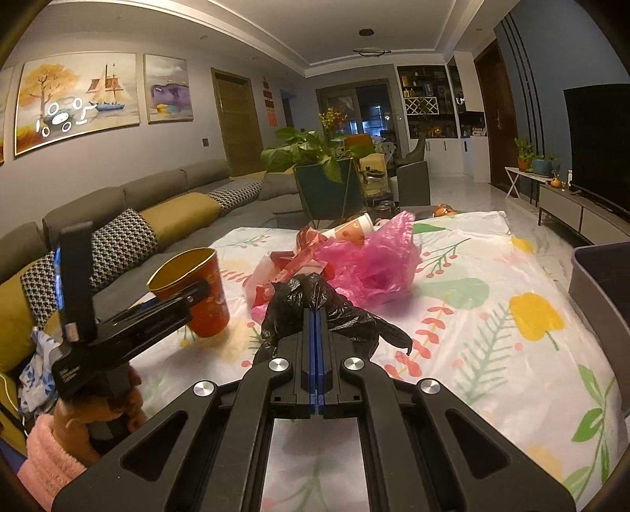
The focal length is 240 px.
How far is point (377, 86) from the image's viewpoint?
12.420ft

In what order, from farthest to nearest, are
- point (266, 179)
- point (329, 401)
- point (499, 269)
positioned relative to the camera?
point (266, 179) > point (499, 269) > point (329, 401)

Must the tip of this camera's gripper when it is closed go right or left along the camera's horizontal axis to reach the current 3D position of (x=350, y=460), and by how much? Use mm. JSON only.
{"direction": "right", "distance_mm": 22}

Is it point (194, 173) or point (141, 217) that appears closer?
point (141, 217)

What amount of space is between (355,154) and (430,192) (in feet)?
9.836

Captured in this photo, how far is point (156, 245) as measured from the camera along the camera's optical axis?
4.014ft

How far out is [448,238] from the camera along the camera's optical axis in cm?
35.7

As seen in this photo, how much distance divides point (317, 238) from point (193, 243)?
1.210m

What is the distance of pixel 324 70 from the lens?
3.724 metres

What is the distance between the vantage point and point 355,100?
404.7 centimetres

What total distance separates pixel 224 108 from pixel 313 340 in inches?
129.40

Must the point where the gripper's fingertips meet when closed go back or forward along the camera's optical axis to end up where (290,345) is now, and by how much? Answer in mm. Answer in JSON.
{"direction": "back", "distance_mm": 32}

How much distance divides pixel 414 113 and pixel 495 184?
2028 millimetres

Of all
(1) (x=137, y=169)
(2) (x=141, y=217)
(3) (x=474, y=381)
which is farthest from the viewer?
(1) (x=137, y=169)

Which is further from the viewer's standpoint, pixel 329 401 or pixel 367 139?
pixel 367 139

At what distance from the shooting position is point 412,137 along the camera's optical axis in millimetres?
4031

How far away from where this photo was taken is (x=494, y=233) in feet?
1.124

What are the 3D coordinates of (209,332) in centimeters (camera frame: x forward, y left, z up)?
(24.8, 12.1, -8.2)

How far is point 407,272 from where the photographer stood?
0.783 ft

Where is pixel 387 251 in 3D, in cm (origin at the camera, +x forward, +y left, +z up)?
(25.0, -7.4, 0.9)

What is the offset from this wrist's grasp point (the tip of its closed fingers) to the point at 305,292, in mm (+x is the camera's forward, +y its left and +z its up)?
(4, 7, 19)

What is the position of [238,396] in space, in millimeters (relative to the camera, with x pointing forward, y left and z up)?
(64, 24, -42)

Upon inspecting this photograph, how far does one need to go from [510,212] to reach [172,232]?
304.0cm

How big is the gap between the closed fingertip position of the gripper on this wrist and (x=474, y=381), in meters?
0.135

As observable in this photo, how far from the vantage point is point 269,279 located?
29.9cm

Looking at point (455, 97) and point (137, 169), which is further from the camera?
point (455, 97)

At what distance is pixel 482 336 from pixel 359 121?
499.6cm
